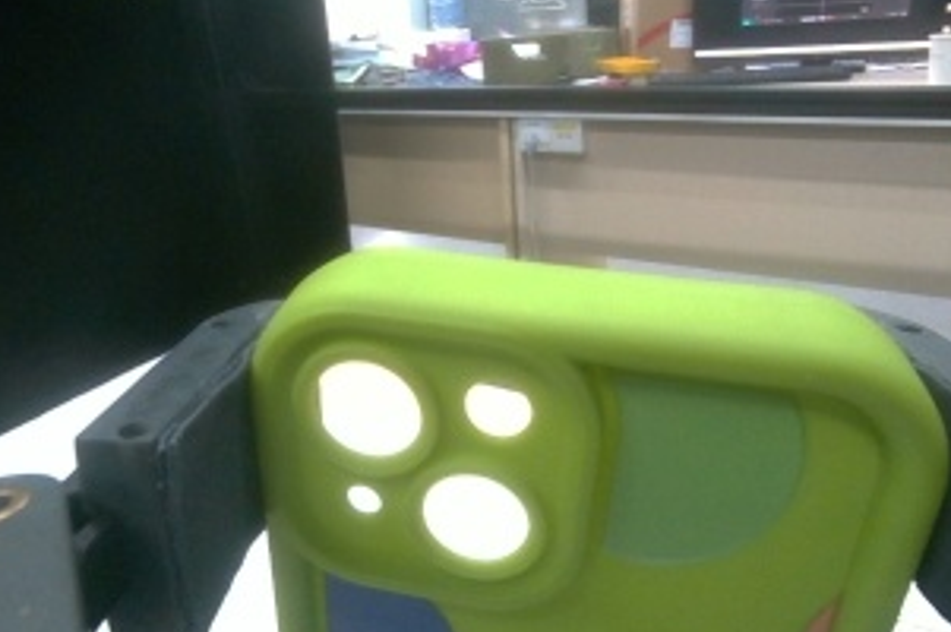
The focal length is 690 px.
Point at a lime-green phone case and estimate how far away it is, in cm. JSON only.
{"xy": [605, 466], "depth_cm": 7.7}
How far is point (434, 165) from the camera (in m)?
1.910
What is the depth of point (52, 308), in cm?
122.4
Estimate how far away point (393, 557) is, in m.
0.084
